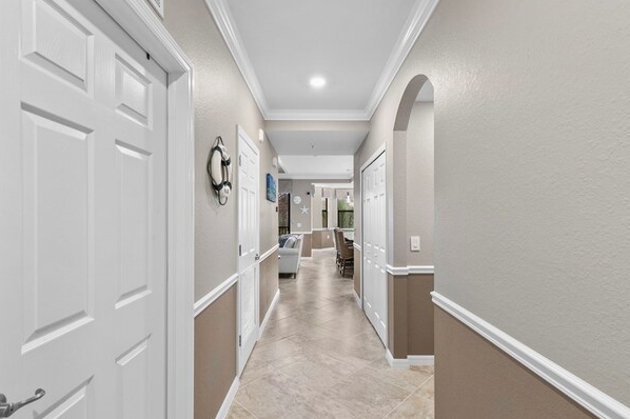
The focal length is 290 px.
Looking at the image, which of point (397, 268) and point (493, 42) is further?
point (397, 268)

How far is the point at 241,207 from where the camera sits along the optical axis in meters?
2.48

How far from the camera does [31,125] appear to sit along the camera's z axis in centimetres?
73

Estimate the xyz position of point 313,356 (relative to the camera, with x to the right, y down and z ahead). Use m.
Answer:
(-0.01, 1.43, 2.81)

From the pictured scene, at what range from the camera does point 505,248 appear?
3.61 feet

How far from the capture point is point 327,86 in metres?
3.02

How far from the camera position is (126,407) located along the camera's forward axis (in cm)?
108

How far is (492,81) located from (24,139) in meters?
1.53

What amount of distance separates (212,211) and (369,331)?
2.57 meters

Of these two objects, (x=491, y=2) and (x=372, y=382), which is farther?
(x=372, y=382)

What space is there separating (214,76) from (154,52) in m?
0.65

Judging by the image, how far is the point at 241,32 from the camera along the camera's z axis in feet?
6.97

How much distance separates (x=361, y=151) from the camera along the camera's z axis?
4387 millimetres

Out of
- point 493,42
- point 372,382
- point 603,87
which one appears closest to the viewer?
point 603,87

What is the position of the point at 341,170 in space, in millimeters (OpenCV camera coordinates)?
(804, -1170, 8733)

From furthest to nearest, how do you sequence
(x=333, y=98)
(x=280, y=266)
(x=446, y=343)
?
1. (x=280, y=266)
2. (x=333, y=98)
3. (x=446, y=343)

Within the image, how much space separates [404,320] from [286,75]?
2538 millimetres

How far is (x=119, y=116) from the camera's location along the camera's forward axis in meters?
1.04

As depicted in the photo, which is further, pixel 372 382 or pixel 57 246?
pixel 372 382

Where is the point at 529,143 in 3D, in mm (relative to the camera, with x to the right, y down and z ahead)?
(711, -217, 974)

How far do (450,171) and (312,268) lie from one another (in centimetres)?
658

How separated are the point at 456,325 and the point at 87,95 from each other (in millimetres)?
1787

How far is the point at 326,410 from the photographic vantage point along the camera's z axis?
2.02 m
